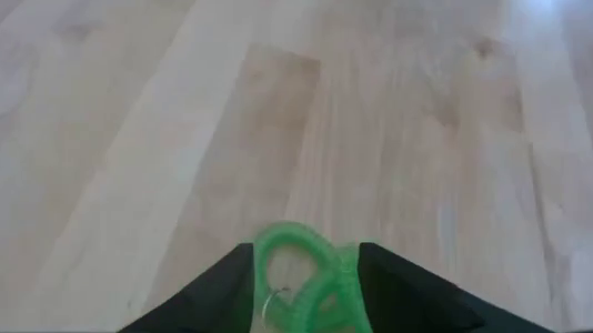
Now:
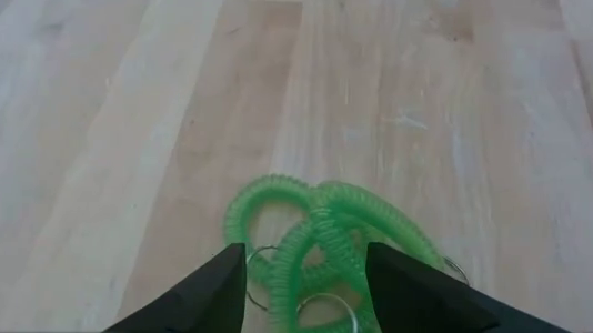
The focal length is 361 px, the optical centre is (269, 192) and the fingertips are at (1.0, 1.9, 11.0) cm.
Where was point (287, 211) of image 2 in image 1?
[298, 256]
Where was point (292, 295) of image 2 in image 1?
out of view
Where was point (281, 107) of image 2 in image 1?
[297, 158]
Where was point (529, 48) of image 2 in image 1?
[498, 142]
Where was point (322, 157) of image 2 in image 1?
[331, 211]
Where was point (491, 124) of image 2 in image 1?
[467, 204]
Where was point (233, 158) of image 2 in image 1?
[251, 198]
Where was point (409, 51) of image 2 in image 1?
[409, 127]
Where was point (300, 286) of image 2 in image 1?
[312, 330]
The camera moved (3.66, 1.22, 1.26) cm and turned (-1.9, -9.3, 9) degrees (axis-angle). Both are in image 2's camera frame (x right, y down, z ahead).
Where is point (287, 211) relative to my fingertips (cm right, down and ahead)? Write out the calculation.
Match in image 1: (298, 256)
Lens distortion: small
Corrected for the turn = (298, 256) rotated by (1.9, 9.3, -9) degrees = (367, 235)
Parallax in x = 367 - 287 = 80 px
Pixels from centre = 367 - 269 = 98 px
Depth = (focal length * move right - pixels from centre * move ahead) / parallax = (361 * 3.66 - 98 * 1.26) / 80 = (1321.26 - 123.48) / 80 = 1197.78 / 80 = 15.0 cm
Right of the camera = (x - centre x) * depth / focal length = (287 - 269) * 15.0 / 361 = 0.7 cm
Down from the camera = (y - centre y) * depth / focal length = (211 - 192) * 15.0 / 361 = 0.8 cm
Offset = (right, down, depth) - fingertips = (0.7, 0.8, 15.0) - (1.0, 1.9, 11.0) = (-0.3, -1.1, 4.0) cm
Between the fingers? no
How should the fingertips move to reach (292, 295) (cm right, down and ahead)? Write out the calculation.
Match in image 1: out of view, so can't triangulate
Depth: about 12.6 cm
Right of the camera = (x - centre x) * depth / focal length = (292 - 269) * 12.6 / 361 = 0.8 cm
Down from the camera = (y - centre y) * depth / focal length = (295 - 192) * 12.6 / 361 = 3.6 cm
Offset = (right, down, depth) - fingertips = (0.8, 3.6, 12.6) - (1.0, 1.9, 11.0) = (-0.2, 1.7, 1.6) cm
Between the fingers? no
